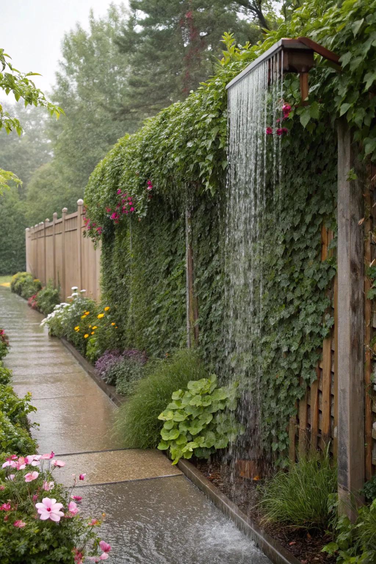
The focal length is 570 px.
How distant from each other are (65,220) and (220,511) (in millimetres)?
13393

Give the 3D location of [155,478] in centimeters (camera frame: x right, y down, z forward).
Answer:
(-25, 153, 443)

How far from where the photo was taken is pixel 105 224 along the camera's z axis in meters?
9.19

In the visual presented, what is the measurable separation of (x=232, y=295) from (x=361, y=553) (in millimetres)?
2353

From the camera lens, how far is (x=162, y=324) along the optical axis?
669 centimetres

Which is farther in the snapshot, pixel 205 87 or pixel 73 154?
pixel 73 154

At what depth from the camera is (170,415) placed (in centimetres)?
485

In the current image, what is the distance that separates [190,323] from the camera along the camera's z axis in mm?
5832

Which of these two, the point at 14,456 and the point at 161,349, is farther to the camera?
the point at 161,349

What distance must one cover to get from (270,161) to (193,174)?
1.26 m

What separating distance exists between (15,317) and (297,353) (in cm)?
1410

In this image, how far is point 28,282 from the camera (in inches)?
977

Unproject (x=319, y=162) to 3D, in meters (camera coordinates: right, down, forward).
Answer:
(0.81, -0.74, 3.51)

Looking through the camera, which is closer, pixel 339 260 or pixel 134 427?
pixel 339 260

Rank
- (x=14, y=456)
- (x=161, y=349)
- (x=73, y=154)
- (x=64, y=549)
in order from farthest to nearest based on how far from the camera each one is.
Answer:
(x=73, y=154), (x=161, y=349), (x=14, y=456), (x=64, y=549)

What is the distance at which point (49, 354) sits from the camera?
10125 millimetres

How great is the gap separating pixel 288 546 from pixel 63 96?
36.1 m

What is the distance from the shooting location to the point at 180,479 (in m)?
4.43

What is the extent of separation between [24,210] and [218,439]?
123 feet

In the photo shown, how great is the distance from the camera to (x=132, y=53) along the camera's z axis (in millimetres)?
22438

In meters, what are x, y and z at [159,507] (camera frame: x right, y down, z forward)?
(-0.19, 1.54, 3.88)

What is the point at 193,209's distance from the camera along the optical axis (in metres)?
5.75

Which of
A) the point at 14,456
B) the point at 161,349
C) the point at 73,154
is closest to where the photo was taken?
the point at 14,456
